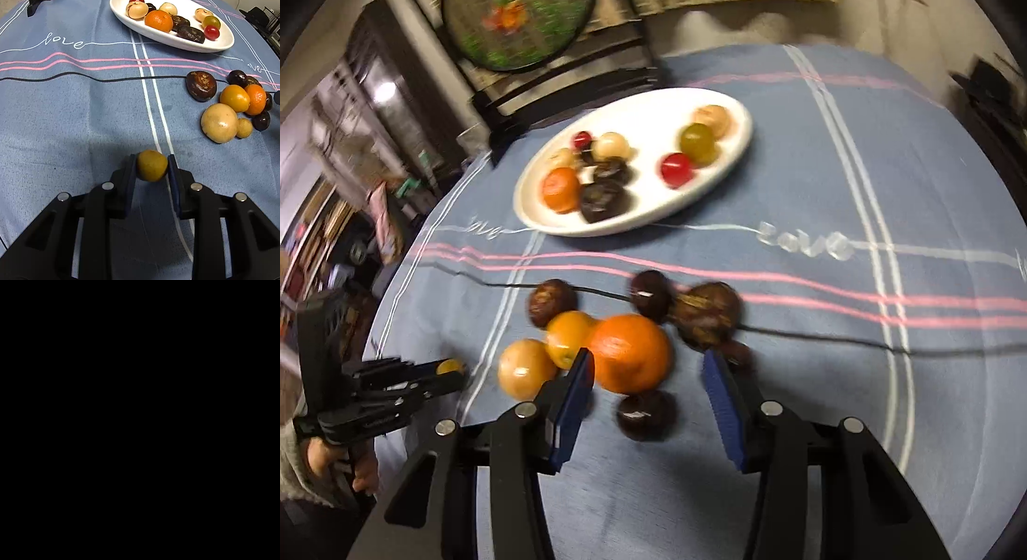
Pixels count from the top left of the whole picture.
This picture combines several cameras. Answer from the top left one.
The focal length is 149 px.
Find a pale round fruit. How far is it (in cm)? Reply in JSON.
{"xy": [219, 122], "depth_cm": 14.5}
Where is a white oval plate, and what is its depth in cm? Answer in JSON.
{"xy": [175, 41], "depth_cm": 17.8}
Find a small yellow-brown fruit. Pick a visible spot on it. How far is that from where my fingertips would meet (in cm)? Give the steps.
Where the fingertips would meet: at (150, 158), depth ≈ 13.1 cm
Small yellow-brown fruit: at (151, 164), depth ≈ 10.4 cm
Ahead = object depth - fingertip depth = 10.4 - 13.1 = -2.7 cm
Right of the fingertips ≈ 0.1 cm
Down from the fingertips ≈ -0.3 cm
Total distance = √(ahead² + right² + down²) = √((-2.7)² + 0.1² + (-0.3)²) = 2.7 cm
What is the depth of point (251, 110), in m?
0.17
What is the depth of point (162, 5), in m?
0.22
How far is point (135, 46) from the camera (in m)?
0.20
